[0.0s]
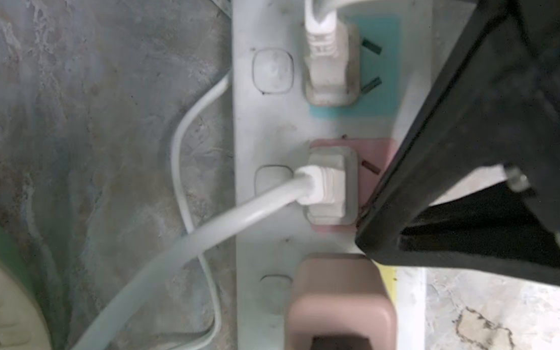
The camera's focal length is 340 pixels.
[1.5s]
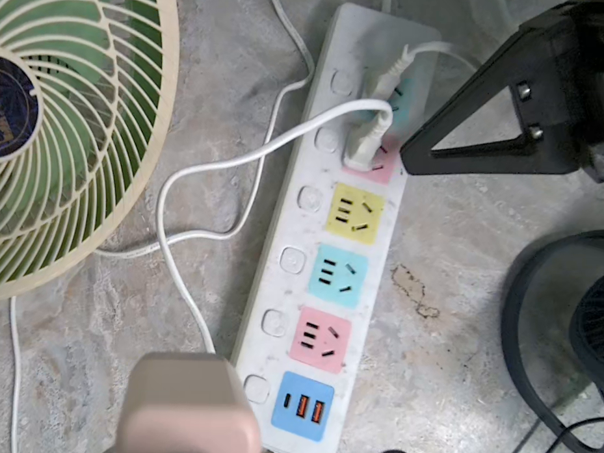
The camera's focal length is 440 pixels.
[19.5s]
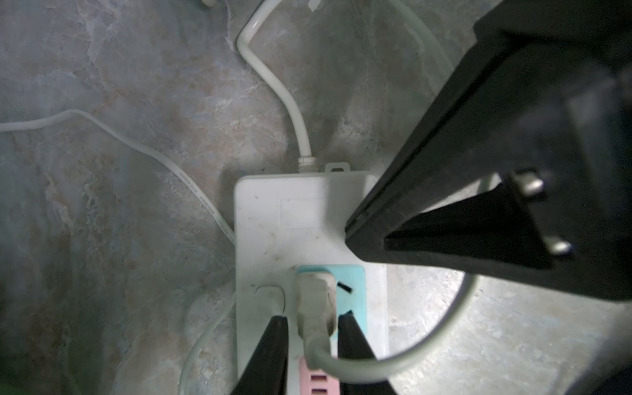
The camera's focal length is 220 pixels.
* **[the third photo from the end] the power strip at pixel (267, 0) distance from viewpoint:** 13.8 cm
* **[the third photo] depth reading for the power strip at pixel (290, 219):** 11.4 cm
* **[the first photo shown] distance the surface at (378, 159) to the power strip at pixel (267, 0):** 7.1 cm
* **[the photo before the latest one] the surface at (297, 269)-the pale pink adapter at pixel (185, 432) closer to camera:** The pale pink adapter at pixel (185, 432)
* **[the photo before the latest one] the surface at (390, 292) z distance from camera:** 34.0 cm
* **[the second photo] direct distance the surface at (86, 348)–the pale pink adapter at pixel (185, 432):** 25.1 cm
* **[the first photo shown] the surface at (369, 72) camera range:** 12.6 cm
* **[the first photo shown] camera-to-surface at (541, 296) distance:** 13.1 cm
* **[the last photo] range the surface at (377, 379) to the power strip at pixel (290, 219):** 7.1 cm
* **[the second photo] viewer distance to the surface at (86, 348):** 27.2 cm
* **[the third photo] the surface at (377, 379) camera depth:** 6.1 cm
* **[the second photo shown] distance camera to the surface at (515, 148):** 28.5 cm
